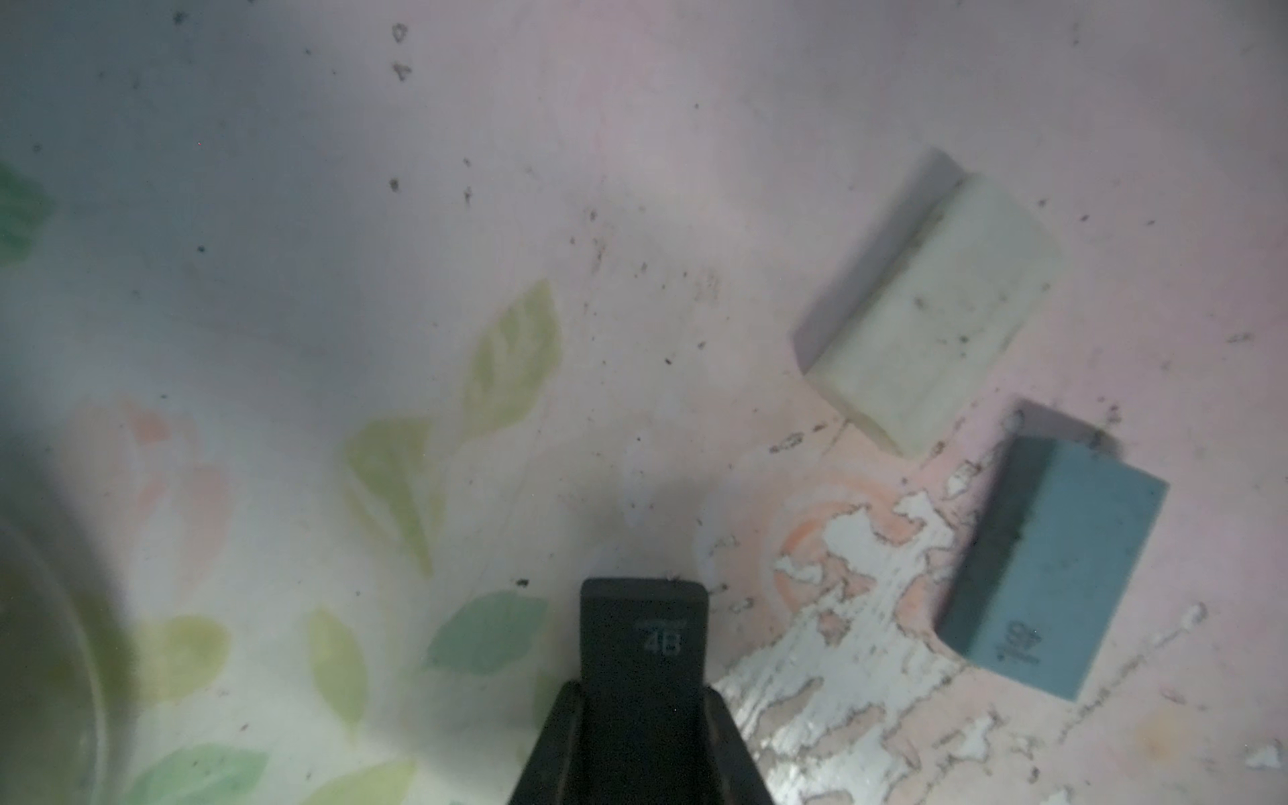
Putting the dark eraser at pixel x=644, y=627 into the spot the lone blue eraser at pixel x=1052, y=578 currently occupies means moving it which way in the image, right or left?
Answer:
Right.
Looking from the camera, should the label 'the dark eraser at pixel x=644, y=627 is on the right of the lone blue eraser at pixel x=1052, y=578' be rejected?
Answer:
Yes.
